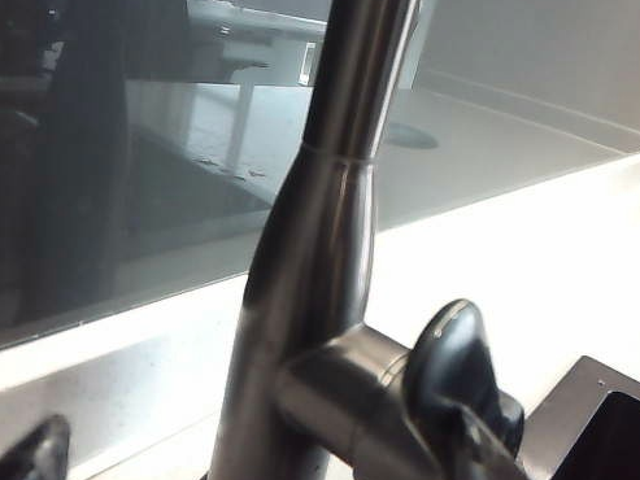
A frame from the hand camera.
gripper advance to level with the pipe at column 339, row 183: 9 cm
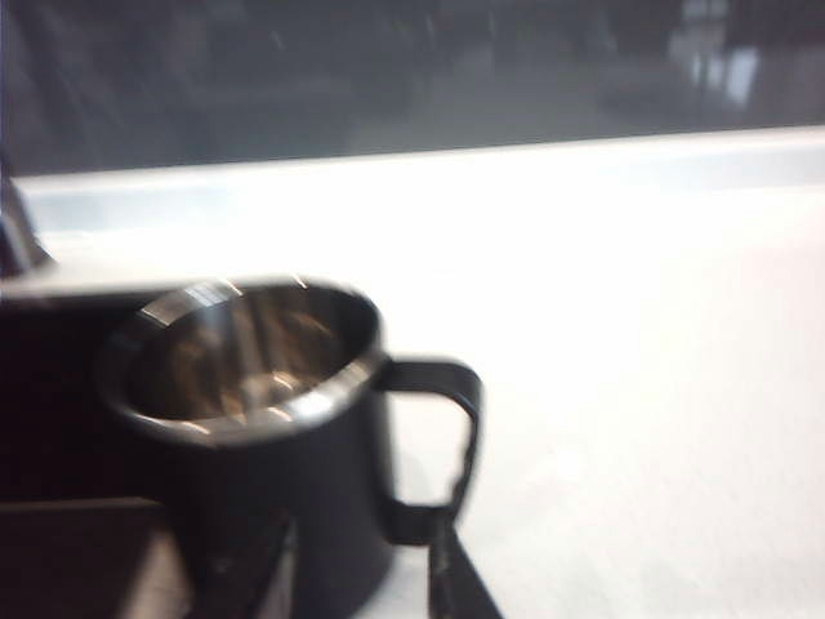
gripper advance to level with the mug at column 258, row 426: 6 cm
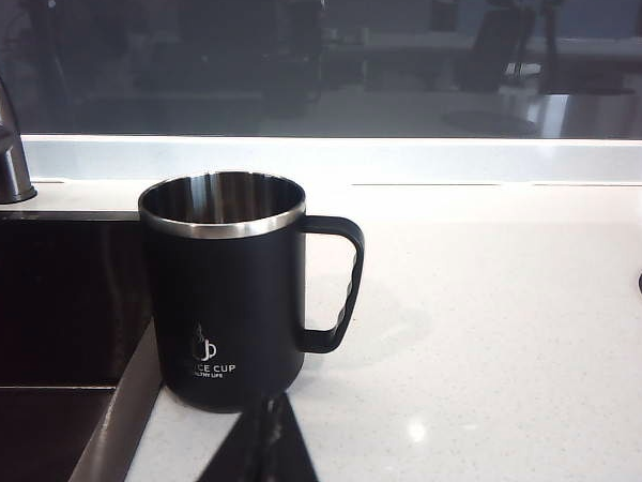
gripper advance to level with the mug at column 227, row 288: 11 cm
